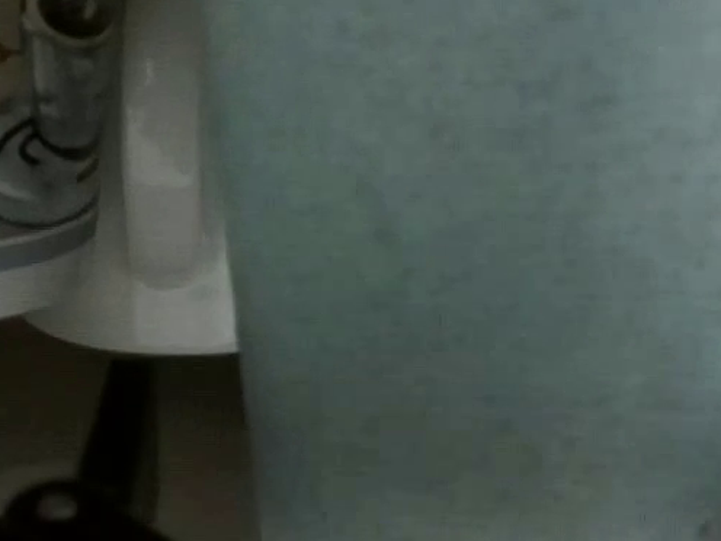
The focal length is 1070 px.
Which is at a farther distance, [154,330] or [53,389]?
[53,389]

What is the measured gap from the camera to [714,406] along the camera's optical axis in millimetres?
125

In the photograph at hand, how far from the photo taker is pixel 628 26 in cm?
9.8

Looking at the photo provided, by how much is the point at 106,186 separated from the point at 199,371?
13.7 centimetres

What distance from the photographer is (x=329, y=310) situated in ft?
0.396

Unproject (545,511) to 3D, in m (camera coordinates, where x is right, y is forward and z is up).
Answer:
(0.021, 0.129, -0.028)

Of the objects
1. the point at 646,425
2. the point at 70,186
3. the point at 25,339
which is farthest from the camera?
the point at 25,339

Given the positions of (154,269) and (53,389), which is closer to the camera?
(154,269)

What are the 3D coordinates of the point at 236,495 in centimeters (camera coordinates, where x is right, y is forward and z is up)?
(-3.6, 30.4, -6.4)

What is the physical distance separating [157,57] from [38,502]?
0.420 feet

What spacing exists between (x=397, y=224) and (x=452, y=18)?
0.023 m

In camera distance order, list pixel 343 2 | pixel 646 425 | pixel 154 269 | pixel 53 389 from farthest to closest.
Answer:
pixel 53 389 > pixel 154 269 > pixel 646 425 > pixel 343 2

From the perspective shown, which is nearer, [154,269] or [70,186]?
[70,186]

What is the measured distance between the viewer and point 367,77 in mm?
105

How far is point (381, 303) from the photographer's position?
0.384 feet

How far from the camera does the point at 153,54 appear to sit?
217mm

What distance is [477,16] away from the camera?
9.9cm

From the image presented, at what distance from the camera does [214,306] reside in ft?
0.873

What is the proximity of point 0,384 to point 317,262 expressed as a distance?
0.893 ft

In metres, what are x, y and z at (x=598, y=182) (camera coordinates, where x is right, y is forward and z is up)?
(0.023, 0.106, 0.009)

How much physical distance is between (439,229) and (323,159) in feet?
0.046

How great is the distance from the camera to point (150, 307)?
26.4 centimetres

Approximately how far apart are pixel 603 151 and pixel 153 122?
0.138m
